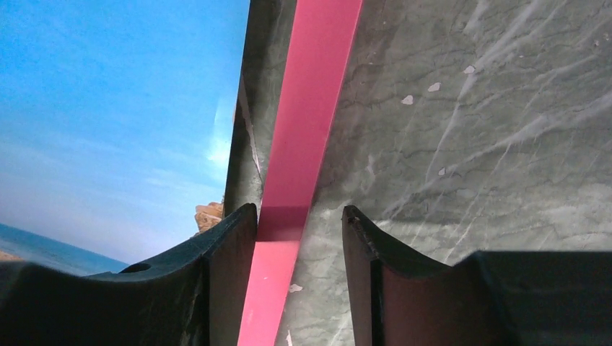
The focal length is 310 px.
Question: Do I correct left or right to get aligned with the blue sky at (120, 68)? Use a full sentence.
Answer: Compared with the jaws, the blue sky at (120, 68) is off to the left.

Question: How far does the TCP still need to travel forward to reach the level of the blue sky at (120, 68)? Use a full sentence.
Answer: Ignoring sideways offset, the blue sky at (120, 68) is ahead of the fingertips along the tool axis by 3.1 centimetres.

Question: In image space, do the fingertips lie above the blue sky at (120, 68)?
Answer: No.

